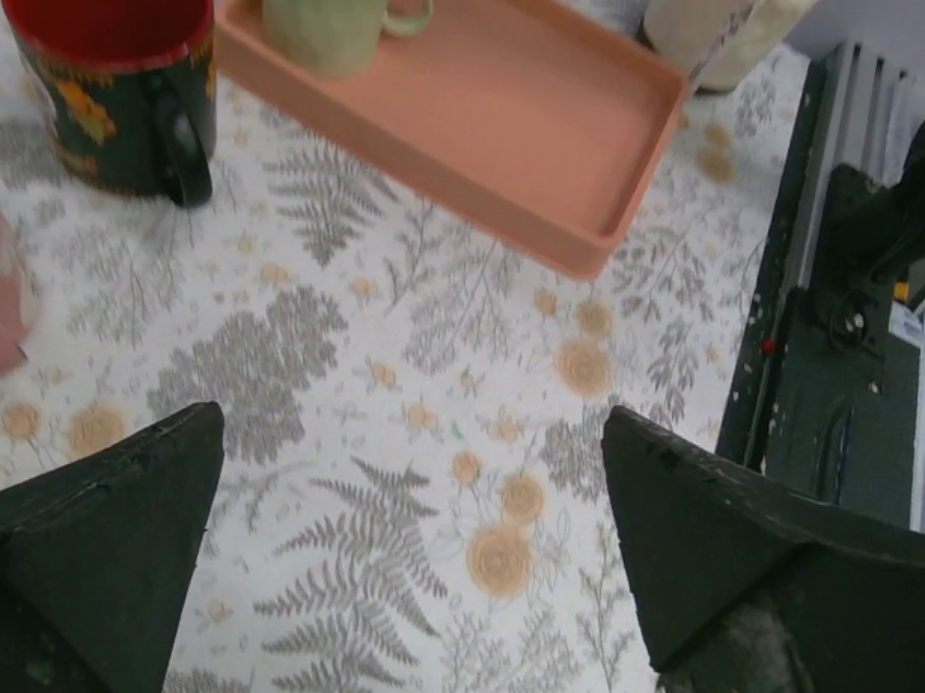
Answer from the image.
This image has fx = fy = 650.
If you push the light green mug sideways from its left side, as seen from the camera, does it move toward the gripper or away from the gripper?
1. toward the gripper 2. away from the gripper
1. toward the gripper
Would you disagree or agree that, from the camera's view, the light green mug is not on the gripper's right?
1. agree 2. disagree
1. agree
